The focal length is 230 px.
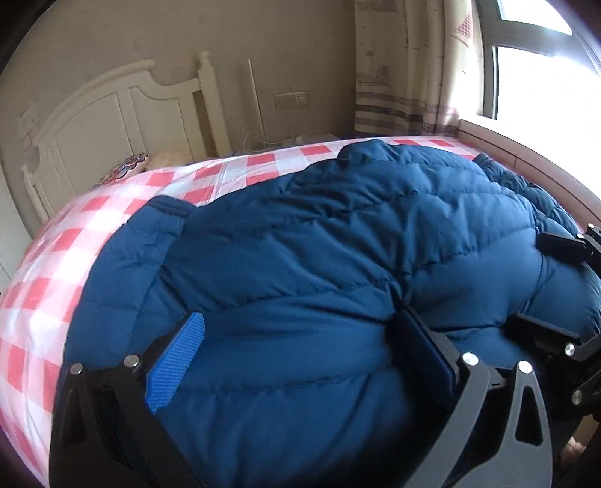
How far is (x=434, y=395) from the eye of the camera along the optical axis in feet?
0.206

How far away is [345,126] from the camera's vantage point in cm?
116.2

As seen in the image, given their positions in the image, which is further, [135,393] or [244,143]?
[244,143]

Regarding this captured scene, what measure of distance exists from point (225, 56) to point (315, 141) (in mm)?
648

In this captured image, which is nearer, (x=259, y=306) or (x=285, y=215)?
(x=259, y=306)

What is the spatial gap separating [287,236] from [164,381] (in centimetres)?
10.0

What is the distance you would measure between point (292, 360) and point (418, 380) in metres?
0.058

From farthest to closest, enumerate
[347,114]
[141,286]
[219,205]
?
[347,114], [219,205], [141,286]

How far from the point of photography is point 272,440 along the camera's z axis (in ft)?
0.218

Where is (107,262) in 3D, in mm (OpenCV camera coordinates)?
(-152, 12, 137)

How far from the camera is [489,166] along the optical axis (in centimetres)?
22.6

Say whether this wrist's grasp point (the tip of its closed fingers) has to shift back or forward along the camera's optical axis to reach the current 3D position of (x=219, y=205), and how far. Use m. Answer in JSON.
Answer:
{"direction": "forward", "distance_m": 0.075}

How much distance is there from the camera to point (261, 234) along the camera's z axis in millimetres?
144

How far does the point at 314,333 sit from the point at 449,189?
0.466ft

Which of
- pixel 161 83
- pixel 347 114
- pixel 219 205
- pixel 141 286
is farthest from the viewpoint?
pixel 347 114

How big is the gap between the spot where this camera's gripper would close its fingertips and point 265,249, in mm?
39

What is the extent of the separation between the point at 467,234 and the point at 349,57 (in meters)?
1.286

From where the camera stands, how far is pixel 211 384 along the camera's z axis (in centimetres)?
8.6

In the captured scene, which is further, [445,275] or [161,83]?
[161,83]

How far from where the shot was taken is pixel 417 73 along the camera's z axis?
0.564m

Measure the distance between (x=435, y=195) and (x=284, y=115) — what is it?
114.4 cm

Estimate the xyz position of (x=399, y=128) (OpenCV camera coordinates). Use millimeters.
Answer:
(411, -484, 802)

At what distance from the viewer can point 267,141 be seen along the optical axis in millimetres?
1105

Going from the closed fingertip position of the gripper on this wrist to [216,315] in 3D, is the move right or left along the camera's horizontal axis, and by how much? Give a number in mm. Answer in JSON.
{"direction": "left", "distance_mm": 45}

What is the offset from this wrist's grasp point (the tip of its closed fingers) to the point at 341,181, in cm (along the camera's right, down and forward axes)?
(2.9, -8.0, 2.5)

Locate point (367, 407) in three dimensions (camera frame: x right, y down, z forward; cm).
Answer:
(2.8, 6.5, 7.4)

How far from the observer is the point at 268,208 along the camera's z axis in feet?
0.527
